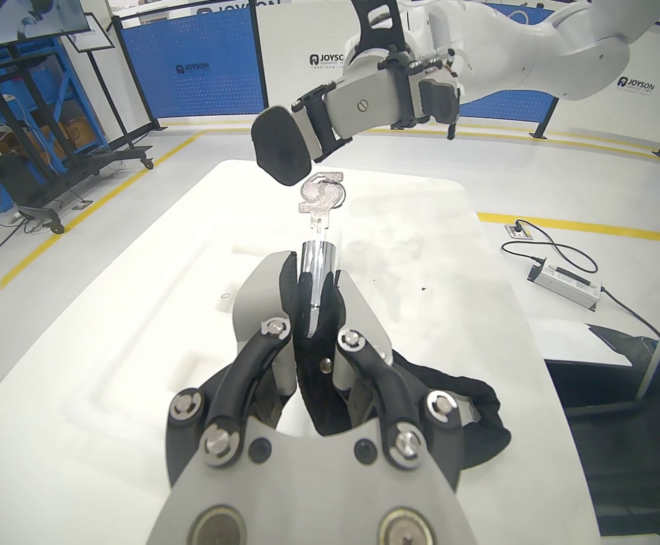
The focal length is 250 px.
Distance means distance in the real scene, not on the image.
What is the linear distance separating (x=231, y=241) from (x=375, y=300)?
0.724 feet

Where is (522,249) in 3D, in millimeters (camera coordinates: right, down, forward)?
(1088, -145, 1255)

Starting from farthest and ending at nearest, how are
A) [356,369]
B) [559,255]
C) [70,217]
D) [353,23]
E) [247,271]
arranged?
[353,23] > [70,217] > [559,255] > [247,271] > [356,369]

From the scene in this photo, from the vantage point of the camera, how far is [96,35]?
1.821 meters

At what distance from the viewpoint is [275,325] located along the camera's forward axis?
0.091 meters

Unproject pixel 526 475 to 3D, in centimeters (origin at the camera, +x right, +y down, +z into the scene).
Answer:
(18.0, 16.9, 19.1)

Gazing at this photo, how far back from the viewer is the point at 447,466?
6.2 cm

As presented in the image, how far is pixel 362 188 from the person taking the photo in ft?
1.762

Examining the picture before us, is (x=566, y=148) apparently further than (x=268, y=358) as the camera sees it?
Yes

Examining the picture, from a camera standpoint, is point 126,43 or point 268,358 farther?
point 126,43

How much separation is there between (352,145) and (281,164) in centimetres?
251.4

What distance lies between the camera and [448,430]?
66 mm

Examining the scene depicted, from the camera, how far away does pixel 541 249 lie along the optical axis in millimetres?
1245

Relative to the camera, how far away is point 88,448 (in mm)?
202

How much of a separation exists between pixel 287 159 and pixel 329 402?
18.8 cm

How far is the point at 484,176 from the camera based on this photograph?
1.828m

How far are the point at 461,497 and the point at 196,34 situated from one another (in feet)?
12.055
